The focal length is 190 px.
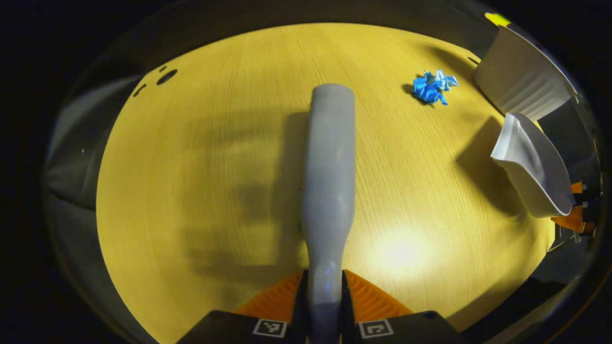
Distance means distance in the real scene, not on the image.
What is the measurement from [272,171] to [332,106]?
0.086m

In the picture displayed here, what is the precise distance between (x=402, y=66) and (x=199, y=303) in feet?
1.473

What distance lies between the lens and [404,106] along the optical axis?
0.197 meters

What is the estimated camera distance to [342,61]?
0.755ft

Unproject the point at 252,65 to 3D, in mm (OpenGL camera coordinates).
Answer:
(-85, 184, -233)

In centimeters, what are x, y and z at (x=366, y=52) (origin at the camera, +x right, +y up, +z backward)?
(9.0, 22.8, -24.0)

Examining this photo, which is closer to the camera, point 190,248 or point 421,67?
point 190,248

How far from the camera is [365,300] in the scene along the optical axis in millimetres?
80

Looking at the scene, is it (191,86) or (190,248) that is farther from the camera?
(191,86)

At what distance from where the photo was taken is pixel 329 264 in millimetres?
96

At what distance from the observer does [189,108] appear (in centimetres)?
21.1

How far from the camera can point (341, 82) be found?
8.36 inches

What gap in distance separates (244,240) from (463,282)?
246 mm

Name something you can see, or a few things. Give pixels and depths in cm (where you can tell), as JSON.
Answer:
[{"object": "table", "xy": [214, 169], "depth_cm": 17.7}, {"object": "blue trash", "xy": [433, 87], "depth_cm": 19.9}, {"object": "broom", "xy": [329, 169], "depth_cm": 11.3}, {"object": "white bin", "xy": [521, 75]}]

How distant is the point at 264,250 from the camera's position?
14.7 cm

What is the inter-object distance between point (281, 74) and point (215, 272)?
27.3 cm

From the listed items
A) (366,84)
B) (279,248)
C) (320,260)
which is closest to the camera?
(320,260)

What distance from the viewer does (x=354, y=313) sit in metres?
0.068
